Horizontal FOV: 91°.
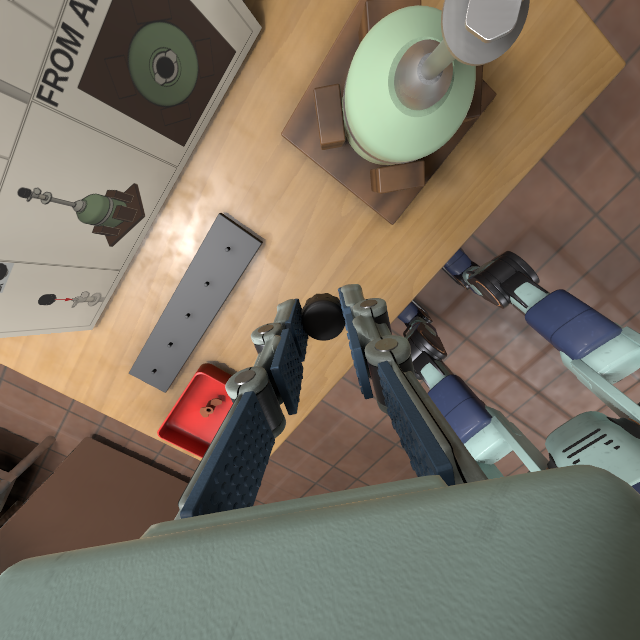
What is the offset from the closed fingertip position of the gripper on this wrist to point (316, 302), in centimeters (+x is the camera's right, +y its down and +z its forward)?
(-0.4, -1.3, 0.2)

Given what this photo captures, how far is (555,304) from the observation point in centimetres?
57.3

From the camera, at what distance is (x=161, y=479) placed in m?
1.536

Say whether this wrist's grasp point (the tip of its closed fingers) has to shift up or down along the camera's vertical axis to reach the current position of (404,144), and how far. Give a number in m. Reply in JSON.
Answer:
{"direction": "up", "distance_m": 0.137}

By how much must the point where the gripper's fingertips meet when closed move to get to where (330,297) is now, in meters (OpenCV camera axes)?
(0.004, -0.016, 0.007)

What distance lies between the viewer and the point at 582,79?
12.69 inches

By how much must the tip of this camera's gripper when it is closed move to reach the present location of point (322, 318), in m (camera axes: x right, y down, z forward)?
(0.000, -0.004, 0.005)

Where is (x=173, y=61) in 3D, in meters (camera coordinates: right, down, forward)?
(-0.128, -0.226, 0.274)

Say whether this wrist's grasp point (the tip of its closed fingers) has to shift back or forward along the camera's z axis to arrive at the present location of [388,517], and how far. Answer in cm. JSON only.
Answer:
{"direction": "back", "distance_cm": 13.0}

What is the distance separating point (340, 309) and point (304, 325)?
22mm

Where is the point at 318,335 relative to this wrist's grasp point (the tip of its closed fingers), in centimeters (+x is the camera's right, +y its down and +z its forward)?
(-0.3, 0.6, 0.9)

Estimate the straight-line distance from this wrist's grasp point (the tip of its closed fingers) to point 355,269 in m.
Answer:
0.250

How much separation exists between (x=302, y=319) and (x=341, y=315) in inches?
0.86

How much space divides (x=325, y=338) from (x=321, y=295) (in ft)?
0.081

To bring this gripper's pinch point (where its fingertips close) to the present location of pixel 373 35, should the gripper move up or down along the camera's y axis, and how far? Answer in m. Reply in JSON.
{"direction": "up", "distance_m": 0.199}

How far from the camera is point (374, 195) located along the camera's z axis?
14.12 inches

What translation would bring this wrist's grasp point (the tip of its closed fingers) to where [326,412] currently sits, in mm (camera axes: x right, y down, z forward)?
(29, 428, 1292)

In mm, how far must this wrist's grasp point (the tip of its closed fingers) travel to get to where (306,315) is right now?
12

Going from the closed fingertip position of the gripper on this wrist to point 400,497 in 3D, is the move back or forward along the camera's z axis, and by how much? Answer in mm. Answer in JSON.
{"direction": "back", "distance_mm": 127}

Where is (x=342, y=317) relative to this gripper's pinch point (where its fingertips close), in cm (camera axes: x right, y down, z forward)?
(1.1, -0.5, 0.4)
